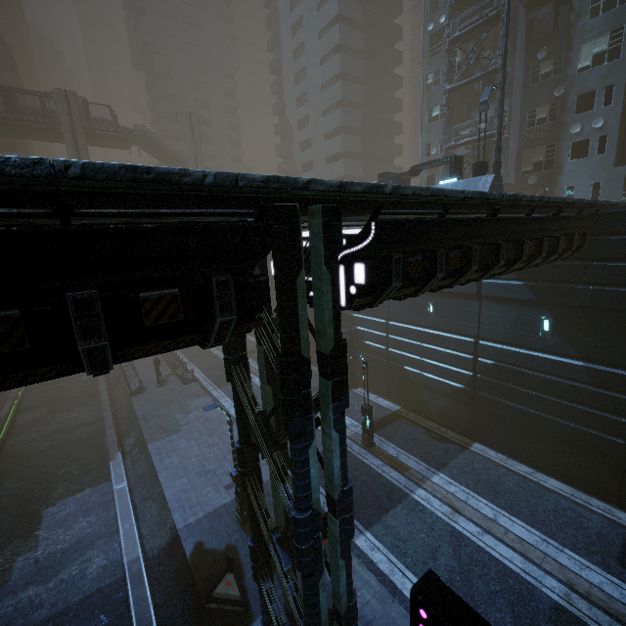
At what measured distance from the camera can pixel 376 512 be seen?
44.2ft

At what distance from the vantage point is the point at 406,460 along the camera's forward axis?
16.4m

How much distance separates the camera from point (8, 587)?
12.4 metres

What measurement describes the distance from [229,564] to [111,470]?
11.0 metres

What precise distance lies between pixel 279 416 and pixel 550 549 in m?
11.7

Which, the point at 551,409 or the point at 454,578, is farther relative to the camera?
the point at 551,409

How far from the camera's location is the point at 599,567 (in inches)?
422

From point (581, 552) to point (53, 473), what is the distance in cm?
2631

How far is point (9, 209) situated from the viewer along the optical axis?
8.18 feet

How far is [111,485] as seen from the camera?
17484 millimetres

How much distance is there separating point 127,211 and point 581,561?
55.1 feet

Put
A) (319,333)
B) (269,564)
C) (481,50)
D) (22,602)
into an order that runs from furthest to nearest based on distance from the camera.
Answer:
(481,50) > (22,602) > (269,564) > (319,333)

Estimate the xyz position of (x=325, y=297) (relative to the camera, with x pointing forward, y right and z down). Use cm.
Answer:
(521, 20, -25)

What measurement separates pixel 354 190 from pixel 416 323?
17.1 meters

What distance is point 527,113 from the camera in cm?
2445

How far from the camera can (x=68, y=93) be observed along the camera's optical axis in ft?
119

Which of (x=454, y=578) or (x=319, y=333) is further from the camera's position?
(x=454, y=578)

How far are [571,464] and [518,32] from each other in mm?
28898

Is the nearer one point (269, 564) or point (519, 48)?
point (269, 564)

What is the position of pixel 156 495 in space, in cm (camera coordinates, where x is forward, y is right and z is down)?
(1580, -787, 921)

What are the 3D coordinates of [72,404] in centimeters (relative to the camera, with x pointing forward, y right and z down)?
(2734, -2098, 799)

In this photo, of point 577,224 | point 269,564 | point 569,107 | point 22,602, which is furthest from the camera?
point 569,107

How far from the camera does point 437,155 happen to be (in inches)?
1211
